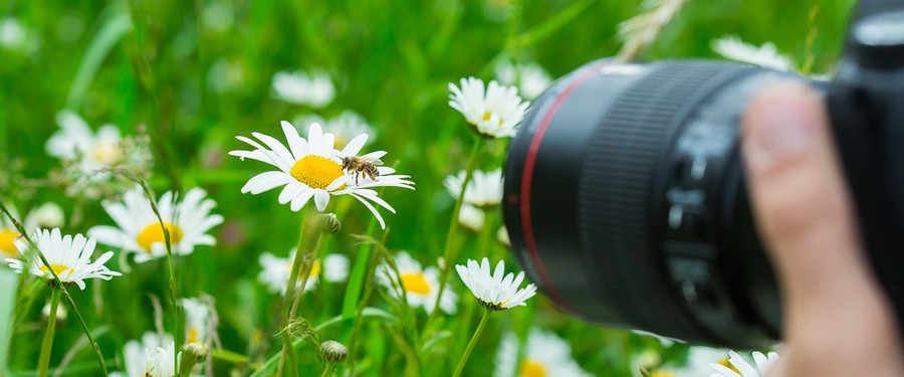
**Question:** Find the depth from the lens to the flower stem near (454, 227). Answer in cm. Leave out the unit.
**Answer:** 56.0

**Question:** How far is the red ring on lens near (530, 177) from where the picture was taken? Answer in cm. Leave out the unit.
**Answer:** 51.9

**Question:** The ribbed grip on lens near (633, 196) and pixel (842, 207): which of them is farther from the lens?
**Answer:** ribbed grip on lens near (633, 196)

